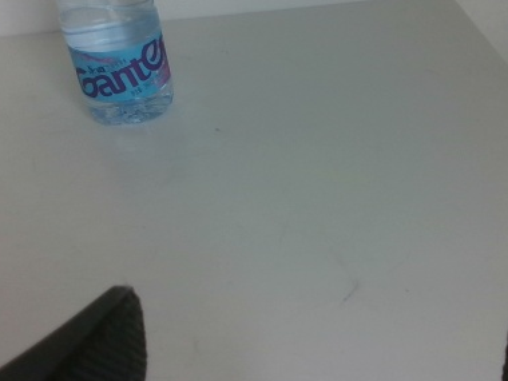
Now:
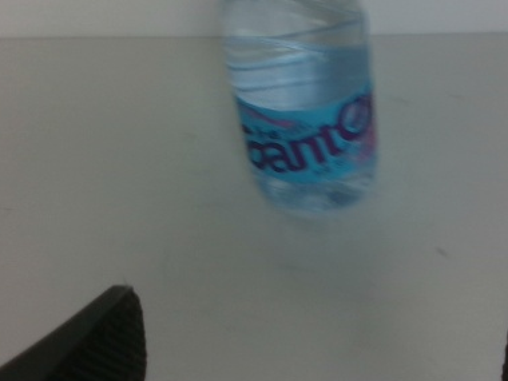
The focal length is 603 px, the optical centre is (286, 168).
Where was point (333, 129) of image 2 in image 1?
[140, 61]
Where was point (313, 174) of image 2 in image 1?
[130, 94]
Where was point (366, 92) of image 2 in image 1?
[159, 39]
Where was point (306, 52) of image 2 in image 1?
[116, 13]
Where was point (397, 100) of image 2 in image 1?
[183, 58]
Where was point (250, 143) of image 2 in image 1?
[84, 81]
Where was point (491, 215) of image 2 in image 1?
[245, 111]
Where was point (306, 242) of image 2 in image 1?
[132, 140]
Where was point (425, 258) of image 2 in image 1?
[208, 136]
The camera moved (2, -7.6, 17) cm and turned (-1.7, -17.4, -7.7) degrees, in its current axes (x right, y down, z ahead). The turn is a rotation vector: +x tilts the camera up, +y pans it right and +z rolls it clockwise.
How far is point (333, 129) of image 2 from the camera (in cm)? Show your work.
In image 1: (140, 61)
Lens distortion: small
Without the rotation = (140, 61) rotated by (1.7, 17.4, 7.7) degrees = (342, 39)
Disparity in y = 39 - 129 = -90 px
Pixels from centre = 39 - 168 = -129 px
Depth = (focal length * move down - pixels from centre * move ahead) / disparity = (603 * (-7.6) - (-129) * 17) / (-90) = (-4582.8 - (-2193)) / (-90) = -2389.8 / (-90) = 26.6 cm
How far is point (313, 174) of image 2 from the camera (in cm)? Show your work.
In image 1: (130, 94)
Lens distortion: small
Without the rotation = (130, 94) rotated by (1.7, 17.4, 7.7) degrees = (328, 70)
Disparity in y = 70 - 174 = -104 px
Pixels from centre = 70 - 168 = -98 px
Depth = (focal length * move down - pixels from centre * move ahead) / disparity = (603 * (-7.6) - (-98) * 17) / (-104) = (-4582.8 - (-1666)) / (-104) = -2916.8 / (-104) = 28.0 cm
